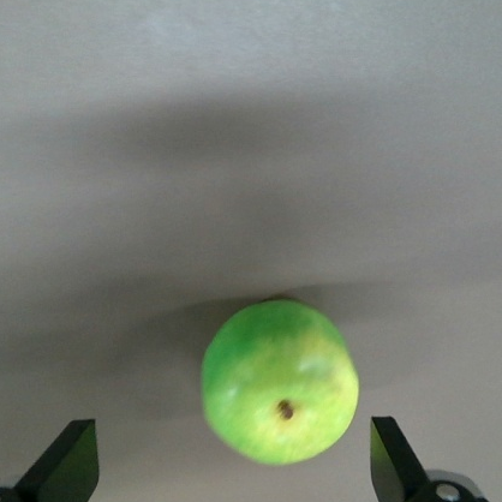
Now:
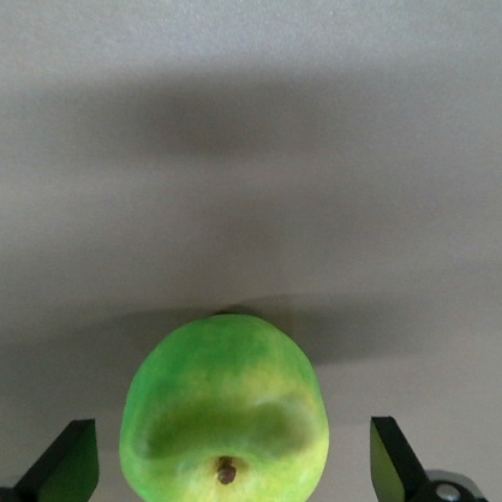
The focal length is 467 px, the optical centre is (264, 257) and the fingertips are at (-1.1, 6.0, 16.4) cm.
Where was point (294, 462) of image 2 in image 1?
[335, 402]
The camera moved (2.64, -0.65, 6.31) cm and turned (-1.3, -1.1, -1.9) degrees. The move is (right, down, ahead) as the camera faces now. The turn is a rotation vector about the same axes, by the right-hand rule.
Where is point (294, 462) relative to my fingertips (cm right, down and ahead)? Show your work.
Match in image 1: (335, 402)
Lens distortion: small
With the camera's turn undone = (335, 402) rotated by (1.3, 1.1, 1.9) degrees = (339, 393)
Parallax in y = 393 - 462 = -69 px
Pixels from centre = 393 - 257 = 136 px
Depth = (focal length * move down - pixels from centre * move ahead) / parallax = (467 * (-0.65) - 136 * 6.31) / (-69) = (-303.55 - 858.16) / (-69) = -1161.71 / (-69) = 16.8 cm
Right of the camera = (x - centre x) * depth / focal length = (294 - 264) * 16.8 / 467 = 1.1 cm
Down from the camera = (y - centre y) * depth / focal length = (462 - 257) * 16.8 / 467 = 7.4 cm
Offset = (right, down, depth) - fingertips = (1.1, 7.4, 16.8) - (-1.1, 6.0, 16.4) = (2.2, 1.4, 0.4) cm
Between the fingers? maybe
